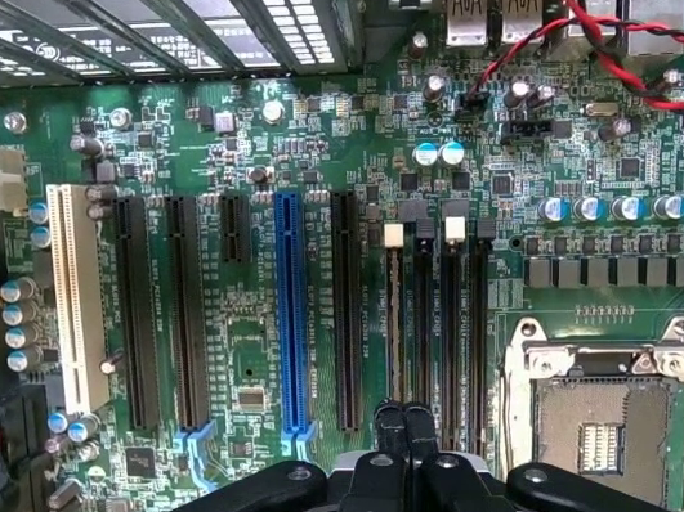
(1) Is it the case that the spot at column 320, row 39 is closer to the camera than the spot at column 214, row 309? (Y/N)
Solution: Y
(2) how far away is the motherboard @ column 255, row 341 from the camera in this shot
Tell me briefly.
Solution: 19.7 cm, roughly.
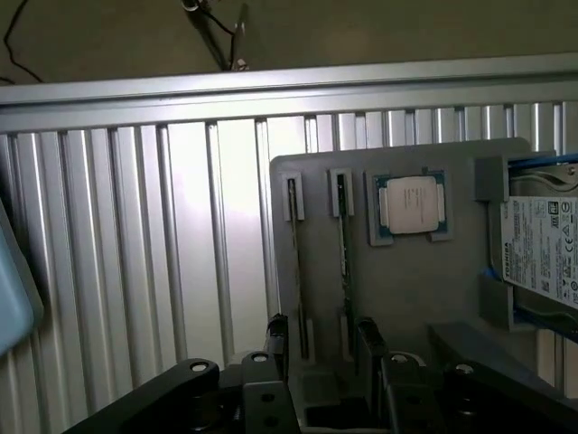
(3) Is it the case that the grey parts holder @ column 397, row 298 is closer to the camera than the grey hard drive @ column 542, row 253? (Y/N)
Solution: N
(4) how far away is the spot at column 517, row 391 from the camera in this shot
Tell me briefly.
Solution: 8.6 cm, roughly.
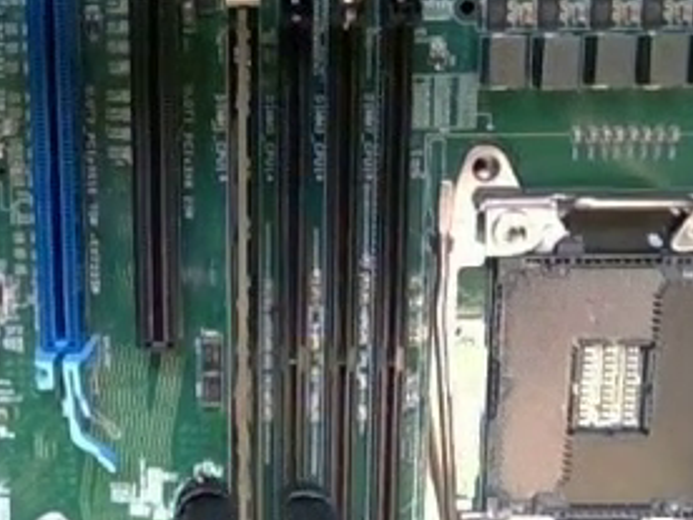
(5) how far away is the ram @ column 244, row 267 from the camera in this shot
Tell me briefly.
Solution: 20.7 cm, roughly.
